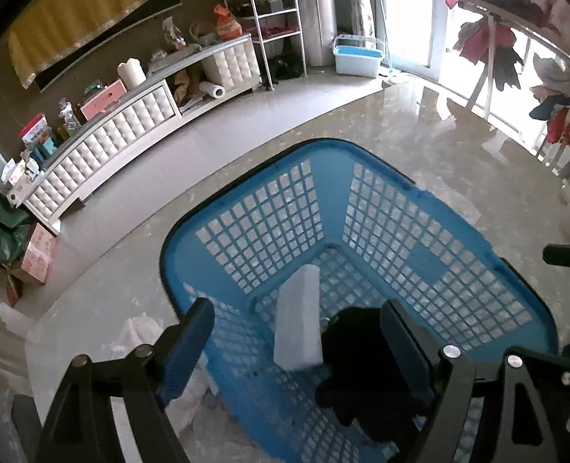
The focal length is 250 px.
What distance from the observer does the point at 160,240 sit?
328mm

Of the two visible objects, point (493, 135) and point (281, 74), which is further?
point (281, 74)

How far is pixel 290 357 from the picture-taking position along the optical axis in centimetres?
17.2

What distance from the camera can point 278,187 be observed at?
0.195 metres

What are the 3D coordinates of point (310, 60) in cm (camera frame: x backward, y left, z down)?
(-141.6, -16.4, -119.3)

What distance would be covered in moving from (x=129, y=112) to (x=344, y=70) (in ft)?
4.394

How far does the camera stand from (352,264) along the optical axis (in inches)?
10.13

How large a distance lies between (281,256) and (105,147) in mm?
1325

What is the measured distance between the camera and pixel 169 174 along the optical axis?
1.080m

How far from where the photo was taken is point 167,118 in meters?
1.170

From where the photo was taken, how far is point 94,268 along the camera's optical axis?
32.3cm

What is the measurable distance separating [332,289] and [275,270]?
6.3 cm

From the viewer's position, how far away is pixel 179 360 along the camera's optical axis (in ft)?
0.236

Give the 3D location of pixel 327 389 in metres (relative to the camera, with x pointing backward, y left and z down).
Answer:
(-0.144, -0.028, 0.110)

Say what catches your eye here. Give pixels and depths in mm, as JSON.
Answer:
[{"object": "blue basket", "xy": [473, 245], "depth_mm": 122}]

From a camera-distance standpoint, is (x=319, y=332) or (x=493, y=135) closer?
(x=319, y=332)

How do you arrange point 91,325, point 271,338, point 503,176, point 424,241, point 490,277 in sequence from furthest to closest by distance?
point 503,176
point 91,325
point 271,338
point 424,241
point 490,277

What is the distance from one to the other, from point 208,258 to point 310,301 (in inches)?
3.46
